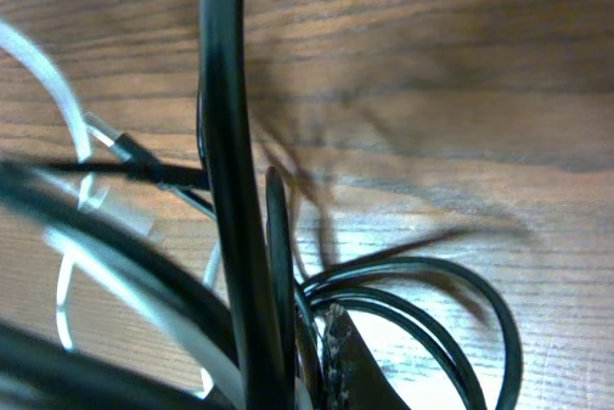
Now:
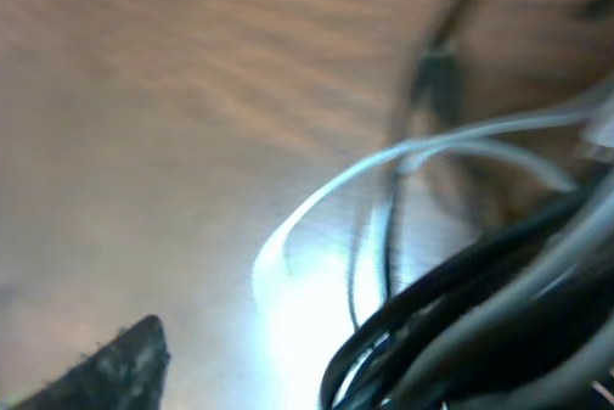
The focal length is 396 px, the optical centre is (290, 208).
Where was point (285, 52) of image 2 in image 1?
[178, 135]
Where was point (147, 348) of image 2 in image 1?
on the gripper
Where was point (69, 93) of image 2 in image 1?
out of view
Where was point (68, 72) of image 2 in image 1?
out of view
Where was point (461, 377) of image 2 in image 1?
on the gripper
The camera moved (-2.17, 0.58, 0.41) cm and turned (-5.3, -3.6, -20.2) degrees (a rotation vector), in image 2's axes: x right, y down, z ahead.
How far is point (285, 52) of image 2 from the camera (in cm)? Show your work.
In image 1: (178, 135)
Lens distortion: small
With the camera's turn undone = (178, 135) rotated by (5.3, 3.6, 20.2) degrees = (240, 68)
Parallax in x = 240 - 285 = -45 px
Pixels from centre = 240 - 290 = -50 px
Depth = (focal length · move right - pixels from centre · move ahead) / parallax = (396 · (-2.17) - (-50) · 0.41) / (-45) = (-859.32 - (-20.5)) / (-45) = -838.82 / (-45) = 18.6 cm
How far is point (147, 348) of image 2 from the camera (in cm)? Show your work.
In image 1: it moves with the camera, so can't triangulate
Depth ≈ 8.4 cm
